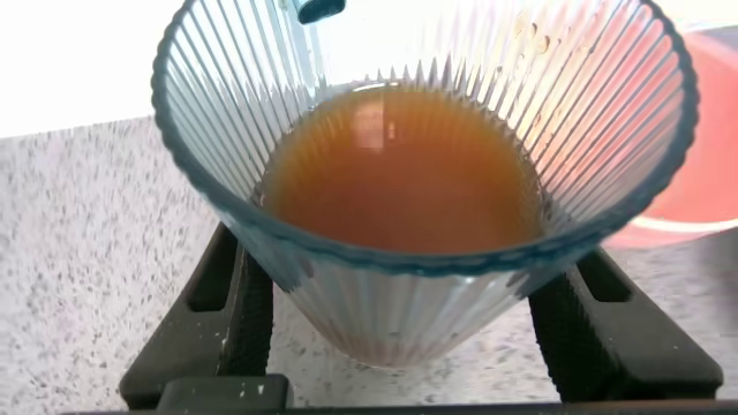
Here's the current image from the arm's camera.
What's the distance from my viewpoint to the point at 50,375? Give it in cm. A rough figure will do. It's roughly 20 centimetres from the lens.
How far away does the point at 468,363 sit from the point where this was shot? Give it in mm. Looks like 197 millimetres.
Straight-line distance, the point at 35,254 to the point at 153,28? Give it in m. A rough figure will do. They're about 0.17 metres apart.
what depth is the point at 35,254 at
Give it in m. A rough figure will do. The point at 35,254 sits about 0.24 metres away.
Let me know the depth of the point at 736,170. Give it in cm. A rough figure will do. Close to 19 centimetres.
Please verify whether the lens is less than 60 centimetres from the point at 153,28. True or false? True
